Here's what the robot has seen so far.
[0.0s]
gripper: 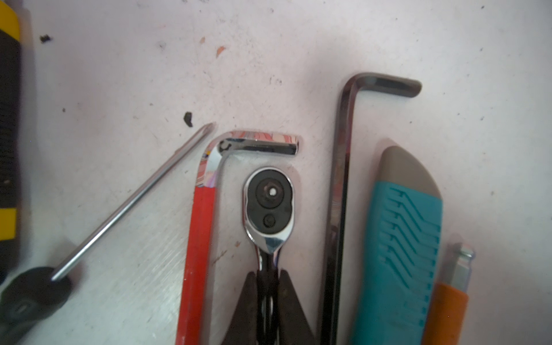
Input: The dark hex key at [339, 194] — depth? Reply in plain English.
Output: 10.1 cm from the camera.
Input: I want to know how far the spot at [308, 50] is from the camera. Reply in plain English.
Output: Roughly 11.8 cm from the viewpoint.
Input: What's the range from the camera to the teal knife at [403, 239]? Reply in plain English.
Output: About 9.1 cm from the camera.
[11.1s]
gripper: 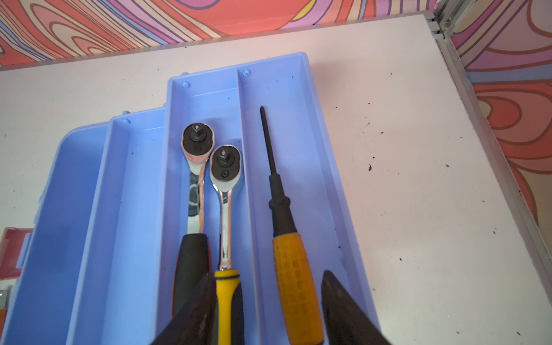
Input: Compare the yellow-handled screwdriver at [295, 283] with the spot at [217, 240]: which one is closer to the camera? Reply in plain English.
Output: Looks like the yellow-handled screwdriver at [295, 283].
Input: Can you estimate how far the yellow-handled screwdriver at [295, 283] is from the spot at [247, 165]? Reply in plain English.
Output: Best guess: 7.9 cm.
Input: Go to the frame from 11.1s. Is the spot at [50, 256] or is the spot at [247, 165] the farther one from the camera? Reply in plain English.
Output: The spot at [50, 256] is the more distant one.
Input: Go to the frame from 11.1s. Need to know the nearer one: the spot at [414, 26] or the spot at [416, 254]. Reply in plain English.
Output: The spot at [416, 254].
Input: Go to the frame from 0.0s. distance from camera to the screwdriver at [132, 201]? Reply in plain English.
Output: Looks like 10.2 cm.
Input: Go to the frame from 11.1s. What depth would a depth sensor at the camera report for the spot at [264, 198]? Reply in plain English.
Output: The depth is 14.7 cm.
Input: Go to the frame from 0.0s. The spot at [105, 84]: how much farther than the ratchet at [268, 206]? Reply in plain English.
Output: Roughly 2.1 cm.
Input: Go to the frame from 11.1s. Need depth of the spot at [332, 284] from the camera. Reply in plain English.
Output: Somewhere near 8.1 cm.
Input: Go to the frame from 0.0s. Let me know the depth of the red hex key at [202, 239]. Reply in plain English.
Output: Its depth is about 9.2 cm.
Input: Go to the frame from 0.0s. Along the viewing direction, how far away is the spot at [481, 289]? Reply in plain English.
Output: The depth is 10.2 cm.
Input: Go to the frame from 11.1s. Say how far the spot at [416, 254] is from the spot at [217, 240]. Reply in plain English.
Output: Straight line: 21.9 cm.
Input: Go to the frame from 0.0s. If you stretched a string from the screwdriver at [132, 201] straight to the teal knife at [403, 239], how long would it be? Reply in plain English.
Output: They're about 13.7 cm apart.
